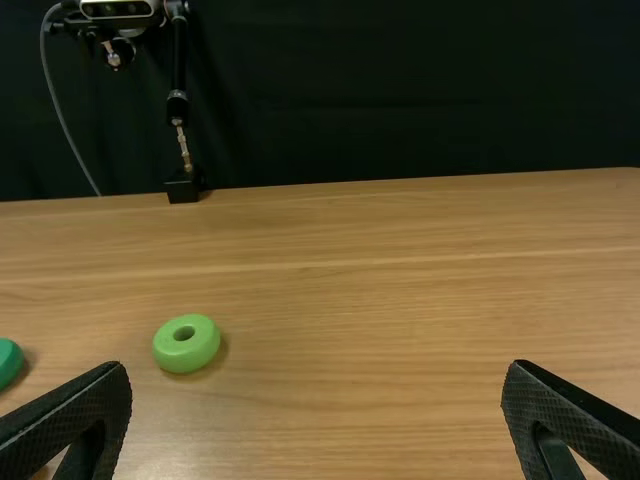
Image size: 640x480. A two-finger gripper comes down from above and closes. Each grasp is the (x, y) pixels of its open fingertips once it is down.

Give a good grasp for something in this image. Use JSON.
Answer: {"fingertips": [[142, 366], [232, 332]]}

